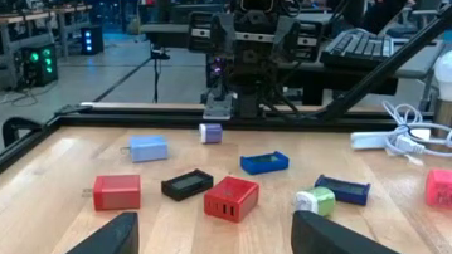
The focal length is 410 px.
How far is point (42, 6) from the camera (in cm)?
497.1
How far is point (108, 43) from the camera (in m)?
5.83
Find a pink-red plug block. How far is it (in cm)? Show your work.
Location: (445, 185)
Endpoints: (442, 206), (447, 170)
Size in the image = √((447 - 442)² + (206 - 170)²) = 36 px
Actual size ≈ 4.4 cm
Distance from the camera = focal length · actual size / size in the image = 410 · 4.4 / 36 = 50.1 cm
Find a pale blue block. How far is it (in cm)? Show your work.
Location: (149, 145)
Endpoints: (130, 149), (166, 149)
Size in the image = 166 - 130 = 36 px
Actual size ≈ 5.6 cm
Distance from the camera = focal length · actual size / size in the image = 410 · 5.6 / 36 = 63.8 cm
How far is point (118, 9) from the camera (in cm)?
553.1
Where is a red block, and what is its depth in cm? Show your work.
Location: (232, 198)
Endpoints: (207, 192), (254, 205)
Size in the image = √((254 - 207)² + (205 - 192)²) = 49 px
Actual size ≈ 5.8 cm
Distance from the camera = focal length · actual size / size in the image = 410 · 5.8 / 49 = 48.5 cm
